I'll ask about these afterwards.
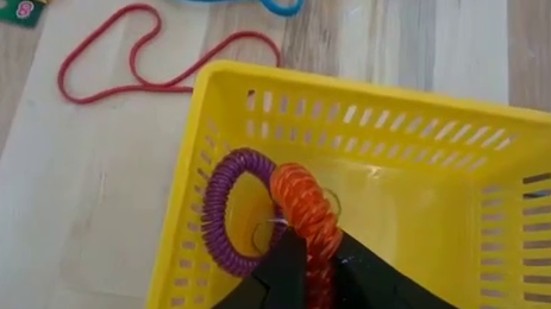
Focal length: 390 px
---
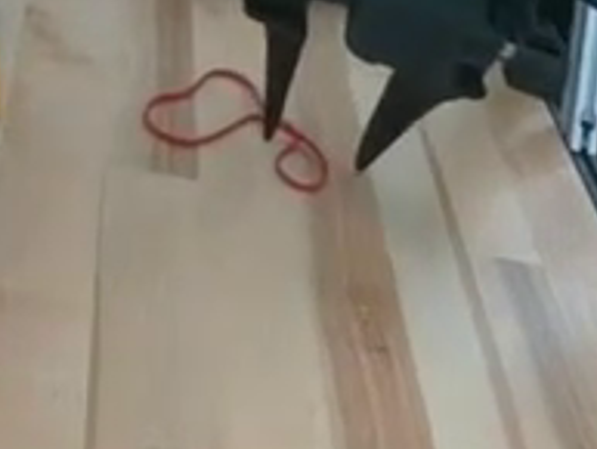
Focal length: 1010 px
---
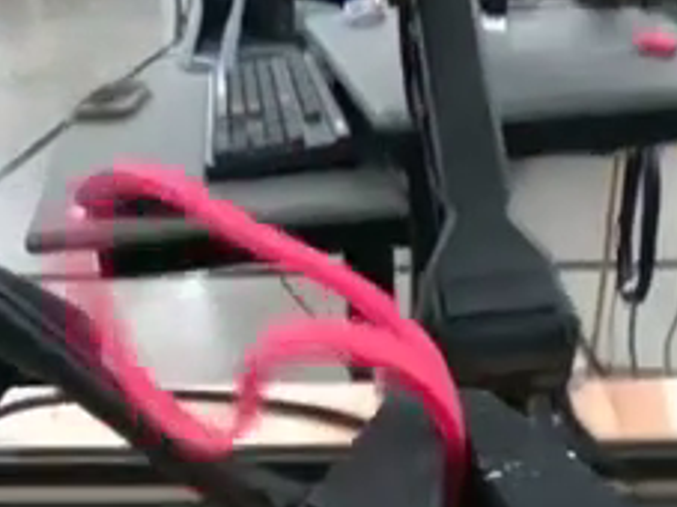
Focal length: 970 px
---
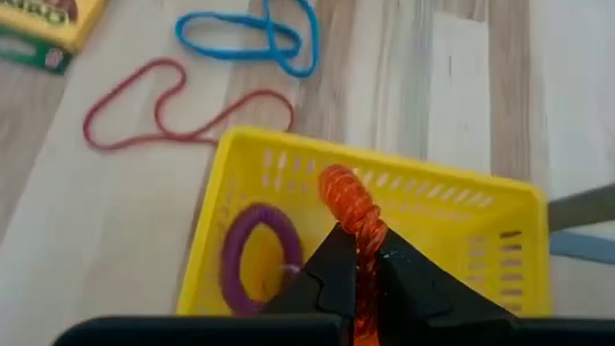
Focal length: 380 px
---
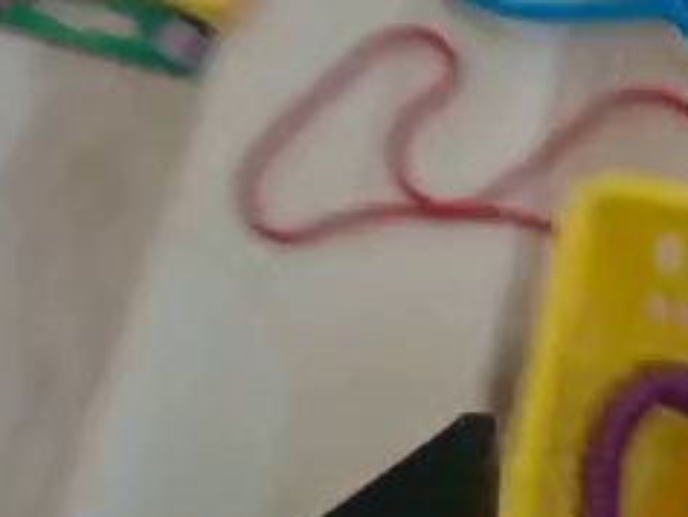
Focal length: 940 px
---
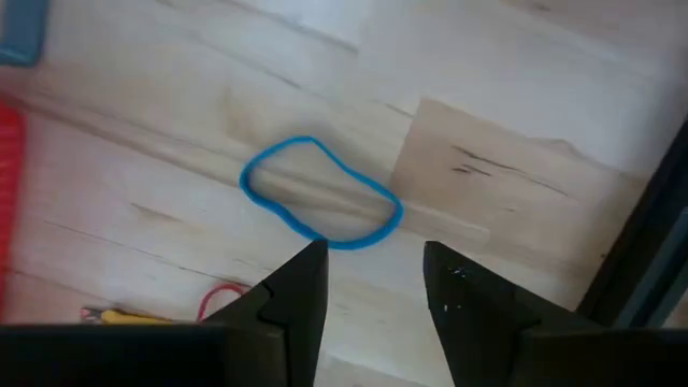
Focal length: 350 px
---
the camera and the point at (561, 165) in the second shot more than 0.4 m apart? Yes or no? Yes
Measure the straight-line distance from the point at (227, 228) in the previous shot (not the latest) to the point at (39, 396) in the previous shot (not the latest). About 0.058 m
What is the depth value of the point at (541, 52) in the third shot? About 1.100 m
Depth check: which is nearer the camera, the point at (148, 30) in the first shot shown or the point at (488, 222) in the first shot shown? The point at (488, 222) in the first shot shown
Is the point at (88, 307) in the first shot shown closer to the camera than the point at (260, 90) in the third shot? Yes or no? Yes
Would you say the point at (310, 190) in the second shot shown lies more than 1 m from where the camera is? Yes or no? No
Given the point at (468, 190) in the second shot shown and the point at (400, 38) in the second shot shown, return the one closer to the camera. The point at (400, 38) in the second shot shown
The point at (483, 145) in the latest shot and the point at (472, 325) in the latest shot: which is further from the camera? The point at (483, 145) in the latest shot
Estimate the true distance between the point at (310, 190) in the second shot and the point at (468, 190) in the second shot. About 0.096 m
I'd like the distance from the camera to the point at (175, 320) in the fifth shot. About 0.238 m
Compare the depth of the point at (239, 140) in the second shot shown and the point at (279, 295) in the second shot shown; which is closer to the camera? The point at (279, 295) in the second shot shown
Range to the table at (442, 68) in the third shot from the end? About 0.261 m
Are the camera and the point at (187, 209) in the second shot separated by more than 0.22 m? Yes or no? Yes
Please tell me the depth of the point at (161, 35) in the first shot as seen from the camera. About 0.219 m
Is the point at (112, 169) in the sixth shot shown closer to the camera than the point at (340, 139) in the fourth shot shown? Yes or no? Yes
